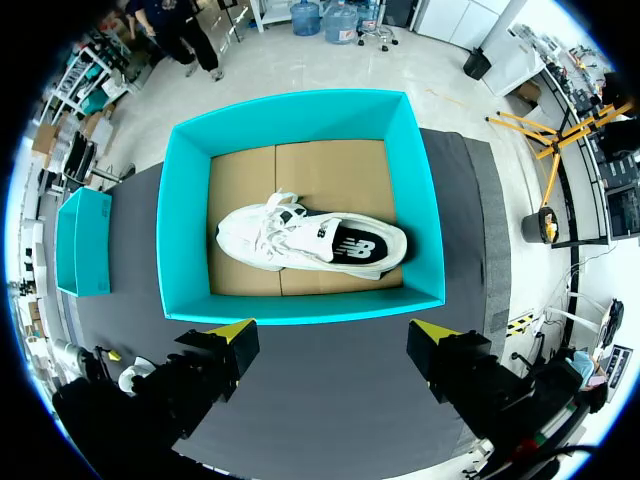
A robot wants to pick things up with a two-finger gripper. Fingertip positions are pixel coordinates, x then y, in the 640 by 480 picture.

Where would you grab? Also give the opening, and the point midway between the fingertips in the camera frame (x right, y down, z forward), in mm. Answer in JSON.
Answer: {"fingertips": [[307, 205], [312, 275]], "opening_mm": 90, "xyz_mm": [-31, -8, 264]}

